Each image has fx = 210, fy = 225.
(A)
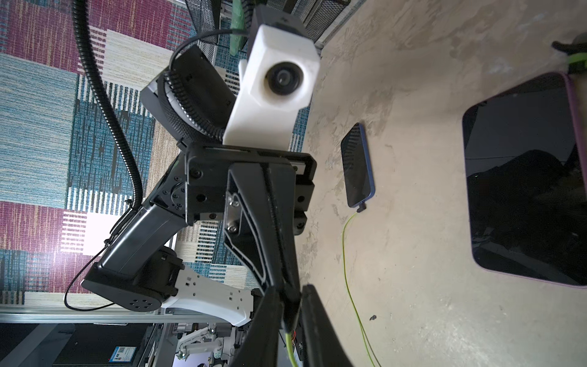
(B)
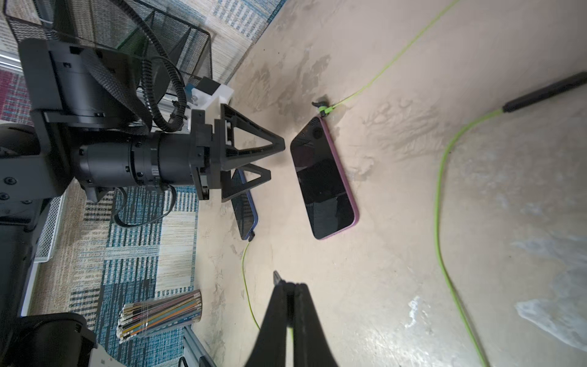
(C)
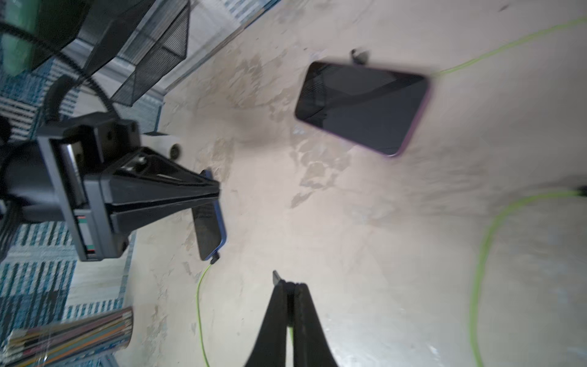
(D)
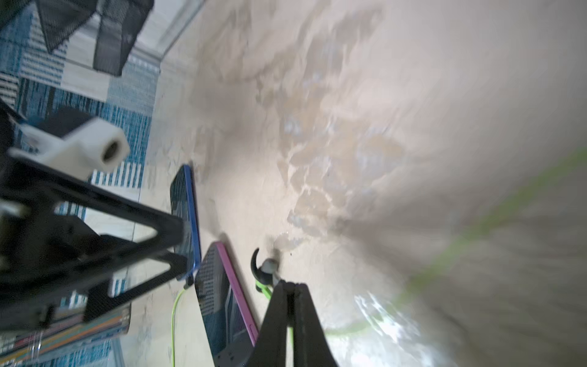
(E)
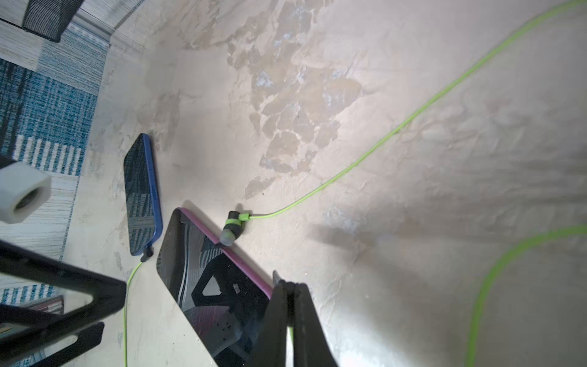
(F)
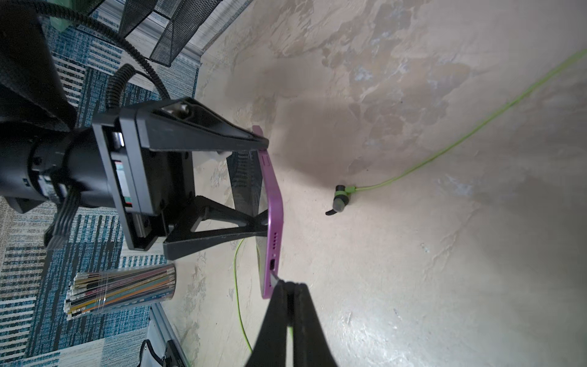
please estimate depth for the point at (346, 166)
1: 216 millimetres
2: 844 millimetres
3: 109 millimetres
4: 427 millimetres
1
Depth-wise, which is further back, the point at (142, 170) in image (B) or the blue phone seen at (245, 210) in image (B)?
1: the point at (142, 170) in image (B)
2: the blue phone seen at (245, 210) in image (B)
2
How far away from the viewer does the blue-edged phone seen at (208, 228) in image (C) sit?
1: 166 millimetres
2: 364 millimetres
2
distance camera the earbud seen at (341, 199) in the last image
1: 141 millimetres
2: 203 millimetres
2
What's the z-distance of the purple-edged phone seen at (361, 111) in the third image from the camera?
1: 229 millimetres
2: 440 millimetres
1
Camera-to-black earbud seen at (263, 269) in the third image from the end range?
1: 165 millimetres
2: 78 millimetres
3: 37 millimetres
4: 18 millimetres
1
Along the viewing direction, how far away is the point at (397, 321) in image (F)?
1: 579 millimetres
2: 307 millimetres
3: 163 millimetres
3
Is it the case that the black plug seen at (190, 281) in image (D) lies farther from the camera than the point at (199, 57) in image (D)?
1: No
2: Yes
1
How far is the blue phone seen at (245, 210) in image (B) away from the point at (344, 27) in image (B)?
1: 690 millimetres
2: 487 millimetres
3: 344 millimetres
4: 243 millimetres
3
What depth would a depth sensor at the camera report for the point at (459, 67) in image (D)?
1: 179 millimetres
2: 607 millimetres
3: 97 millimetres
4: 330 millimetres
3
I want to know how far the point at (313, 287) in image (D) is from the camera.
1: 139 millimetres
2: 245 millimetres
1
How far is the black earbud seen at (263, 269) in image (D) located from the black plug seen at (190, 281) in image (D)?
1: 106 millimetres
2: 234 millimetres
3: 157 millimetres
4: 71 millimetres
3
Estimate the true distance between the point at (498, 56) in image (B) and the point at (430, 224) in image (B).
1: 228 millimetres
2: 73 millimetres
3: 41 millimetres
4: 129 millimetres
4
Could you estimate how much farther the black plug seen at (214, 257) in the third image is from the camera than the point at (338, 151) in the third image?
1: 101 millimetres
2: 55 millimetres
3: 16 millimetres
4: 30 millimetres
1
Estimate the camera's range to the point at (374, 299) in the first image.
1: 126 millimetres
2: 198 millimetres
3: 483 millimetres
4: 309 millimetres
4
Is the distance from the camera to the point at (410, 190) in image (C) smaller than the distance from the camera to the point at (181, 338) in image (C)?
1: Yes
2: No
1
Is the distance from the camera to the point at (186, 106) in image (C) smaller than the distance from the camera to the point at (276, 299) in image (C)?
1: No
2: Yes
1
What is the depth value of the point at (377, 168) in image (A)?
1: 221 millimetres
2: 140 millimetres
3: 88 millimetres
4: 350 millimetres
4
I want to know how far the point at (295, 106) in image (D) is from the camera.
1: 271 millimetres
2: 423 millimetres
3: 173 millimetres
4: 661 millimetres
3
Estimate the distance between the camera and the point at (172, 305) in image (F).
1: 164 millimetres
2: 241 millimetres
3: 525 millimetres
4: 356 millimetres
3
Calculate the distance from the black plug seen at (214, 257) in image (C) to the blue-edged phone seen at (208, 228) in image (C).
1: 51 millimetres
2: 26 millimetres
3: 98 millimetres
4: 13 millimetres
1
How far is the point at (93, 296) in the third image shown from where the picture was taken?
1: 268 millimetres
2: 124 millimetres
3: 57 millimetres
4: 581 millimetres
4
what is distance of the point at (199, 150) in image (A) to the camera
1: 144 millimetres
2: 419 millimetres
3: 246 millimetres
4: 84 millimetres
1
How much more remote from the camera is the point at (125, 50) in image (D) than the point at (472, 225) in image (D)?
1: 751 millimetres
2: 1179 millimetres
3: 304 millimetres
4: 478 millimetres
3
